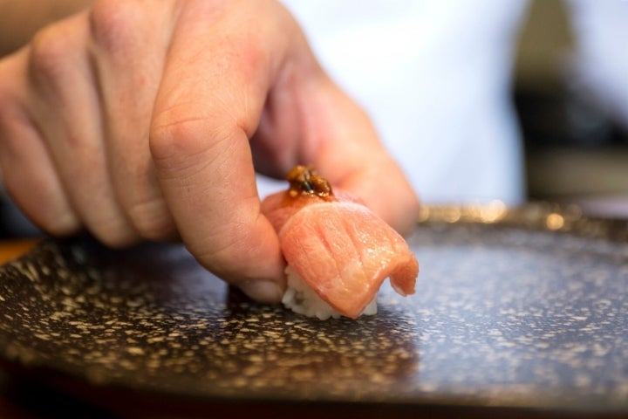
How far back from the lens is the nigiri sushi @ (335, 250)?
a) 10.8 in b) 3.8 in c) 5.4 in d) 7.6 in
a
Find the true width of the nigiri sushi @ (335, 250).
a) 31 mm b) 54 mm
a
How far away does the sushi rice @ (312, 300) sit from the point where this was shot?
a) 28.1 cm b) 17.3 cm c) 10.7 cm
a
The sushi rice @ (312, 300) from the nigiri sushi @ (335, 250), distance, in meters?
0.016 m
